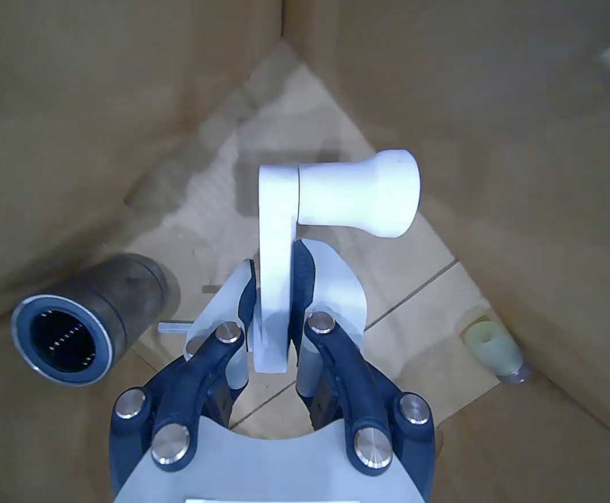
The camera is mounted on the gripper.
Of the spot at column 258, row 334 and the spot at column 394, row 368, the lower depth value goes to the spot at column 258, row 334.
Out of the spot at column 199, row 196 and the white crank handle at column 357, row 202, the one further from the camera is the spot at column 199, row 196.
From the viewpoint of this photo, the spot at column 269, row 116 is 0.164 m away.
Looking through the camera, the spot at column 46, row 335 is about 0.125 m away.
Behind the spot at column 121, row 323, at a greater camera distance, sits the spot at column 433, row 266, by 0.065 m.
